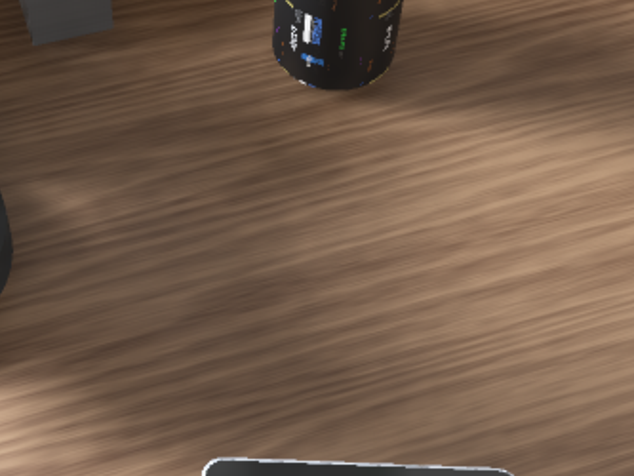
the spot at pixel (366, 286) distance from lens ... 68 cm
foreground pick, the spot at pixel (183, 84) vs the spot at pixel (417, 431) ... the spot at pixel (417, 431)
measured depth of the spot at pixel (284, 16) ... 72 cm
